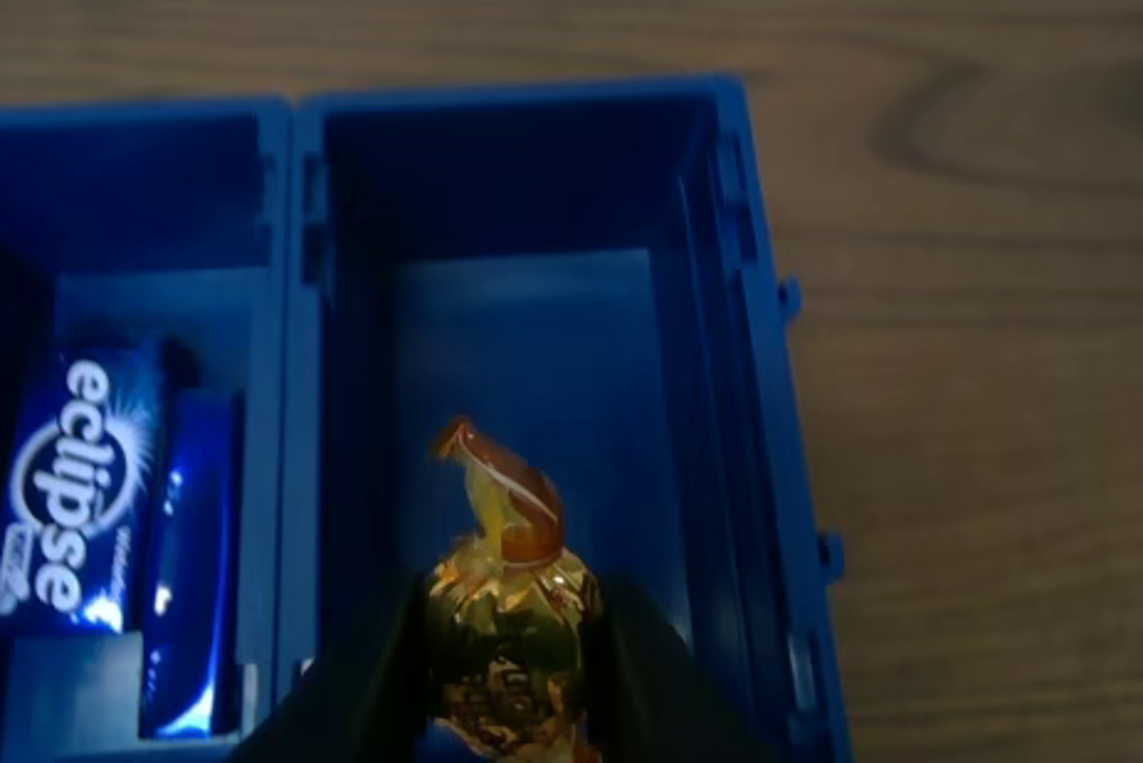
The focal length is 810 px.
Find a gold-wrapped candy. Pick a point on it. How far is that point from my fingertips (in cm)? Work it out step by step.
Where the fingertips would meet: pixel (526, 574), depth ≈ 9.9 cm
Gold-wrapped candy: pixel (514, 591), depth ≈ 8.5 cm
Forward = object depth − fingertip depth = 8.5 − 9.9 = -1.4 cm
Right of the fingertips ≈ -0.1 cm
Down from the fingertips ≈ -0.3 cm
Distance = √(forward² + right² + down²) = √((-1.4)² + (-0.1)² + (-0.3)²) = 1.4 cm
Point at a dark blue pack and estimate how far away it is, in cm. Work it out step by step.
Location: (87, 445)
Opposite edges: (55, 631), (104, 349)
Apparent size = √((104 − 55)² + (631 − 349)²) = 286 px
Actual size ≈ 7.1 cm
Depth = focal length × actual size ÷ apparent size = 810 × 7.1 ÷ 286 = 20.1 cm
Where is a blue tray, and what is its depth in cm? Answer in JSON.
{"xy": [415, 258], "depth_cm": 24.5}
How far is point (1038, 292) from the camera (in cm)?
26.0
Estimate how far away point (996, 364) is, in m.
0.252
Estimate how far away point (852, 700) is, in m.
0.219
